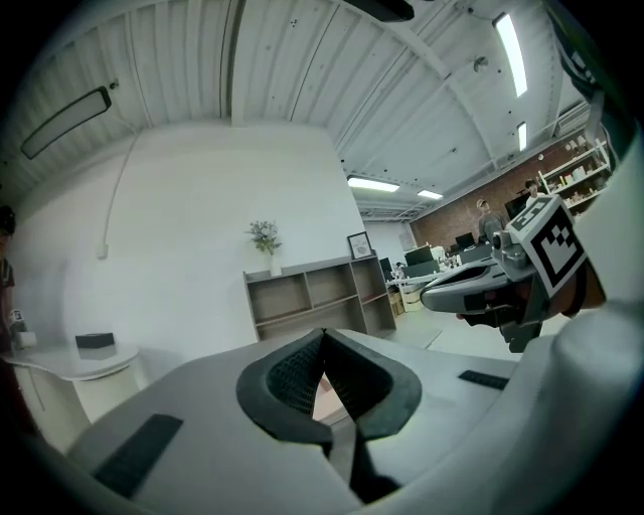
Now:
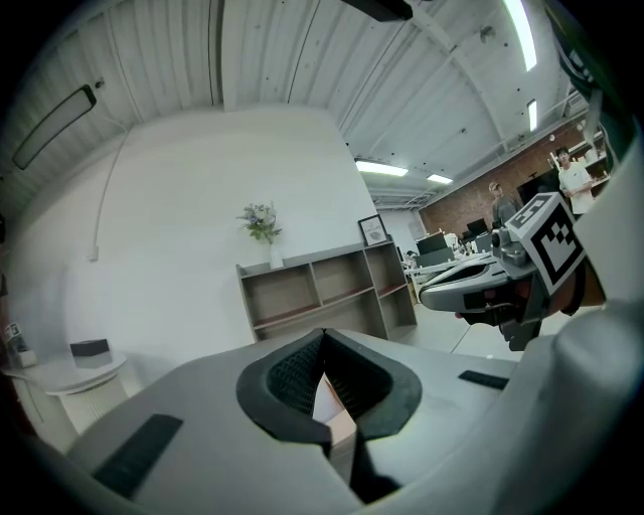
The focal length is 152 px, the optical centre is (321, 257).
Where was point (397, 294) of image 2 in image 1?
[380, 301]
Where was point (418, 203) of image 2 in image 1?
[409, 216]
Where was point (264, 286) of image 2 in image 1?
[264, 290]
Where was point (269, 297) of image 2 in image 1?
[268, 299]
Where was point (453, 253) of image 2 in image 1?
[438, 266]
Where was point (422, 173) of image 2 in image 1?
[413, 188]
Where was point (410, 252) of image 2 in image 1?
[398, 263]
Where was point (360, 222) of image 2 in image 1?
[349, 238]
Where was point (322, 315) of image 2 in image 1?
[313, 316]
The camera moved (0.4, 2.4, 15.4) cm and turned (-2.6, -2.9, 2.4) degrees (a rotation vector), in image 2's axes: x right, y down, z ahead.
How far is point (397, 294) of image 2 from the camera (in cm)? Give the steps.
Match in image 1: (380, 301)
Lens distortion: small
With the camera's turn undone = (380, 301) rotated by (2.6, 2.9, -2.4) degrees = (390, 292)
Disparity in x = 390 - 397 = -7 px, too small to triangulate
Depth ≈ 99.8 cm
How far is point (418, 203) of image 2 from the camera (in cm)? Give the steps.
Match in image 1: (409, 216)
Lens distortion: too large to triangulate
Depth ≈ 519.6 cm
